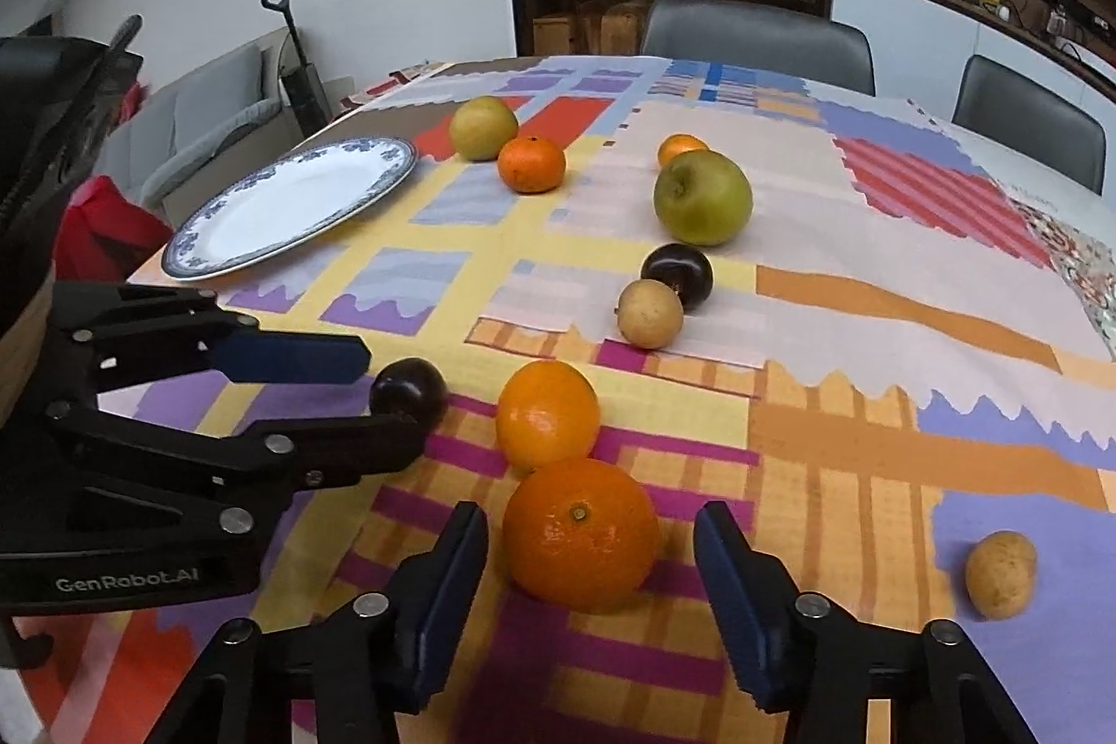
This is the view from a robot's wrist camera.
1. Is there more horizontal room between the blue-rimmed white plate at [306, 194] and the right edge of the photo than between it and the left edge?
Yes.
2. With pixel x increasing to the right, is the blue-rimmed white plate at [306, 194]'s x-coordinate minus the image centre's x negative or positive?
Negative.
